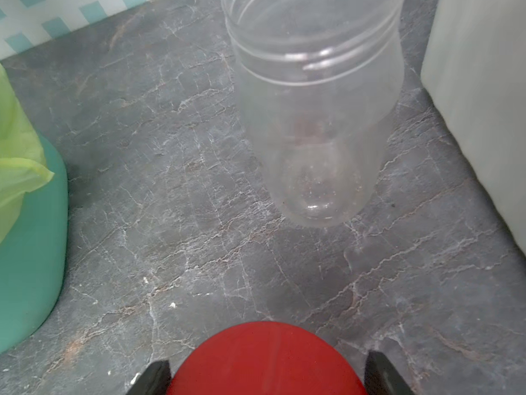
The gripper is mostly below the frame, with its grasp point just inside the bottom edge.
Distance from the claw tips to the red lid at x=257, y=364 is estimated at 0.015m.
